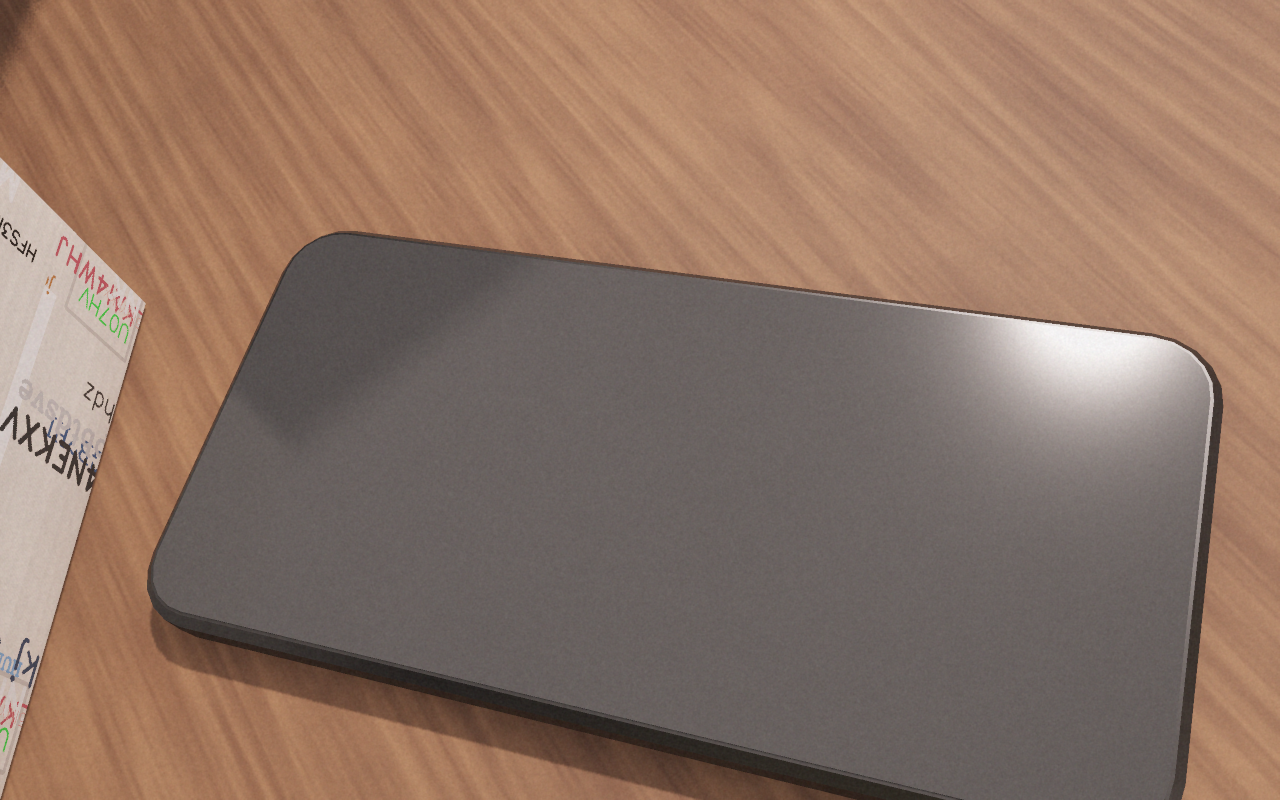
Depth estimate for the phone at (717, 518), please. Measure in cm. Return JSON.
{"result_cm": 19.0}
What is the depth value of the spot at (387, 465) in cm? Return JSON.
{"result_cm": 20.6}
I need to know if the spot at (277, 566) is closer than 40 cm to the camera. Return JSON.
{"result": true}
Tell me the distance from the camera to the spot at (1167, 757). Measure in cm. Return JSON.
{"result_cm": 16.2}
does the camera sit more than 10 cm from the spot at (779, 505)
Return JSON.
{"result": true}
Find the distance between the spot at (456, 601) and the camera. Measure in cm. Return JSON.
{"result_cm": 19.2}
